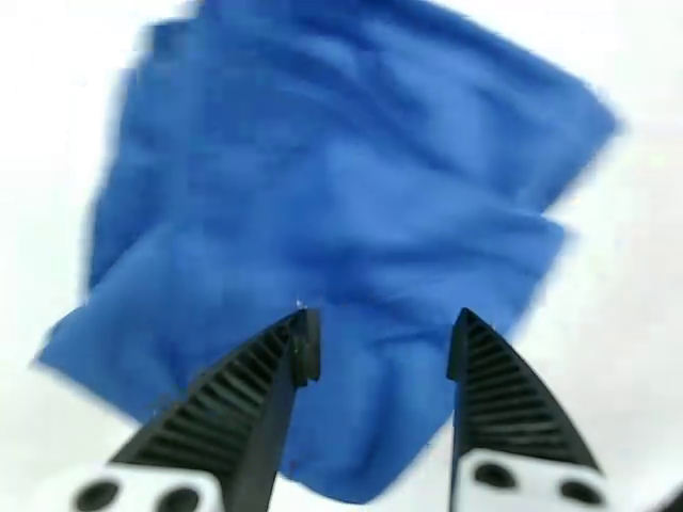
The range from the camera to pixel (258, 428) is 89 mm.
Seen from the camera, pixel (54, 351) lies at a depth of 165 mm.
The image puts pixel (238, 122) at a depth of 171 mm.
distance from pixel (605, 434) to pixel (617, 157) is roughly 130 mm
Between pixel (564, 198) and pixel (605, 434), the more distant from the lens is pixel (605, 434).
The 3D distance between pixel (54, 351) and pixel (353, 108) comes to 133 mm.
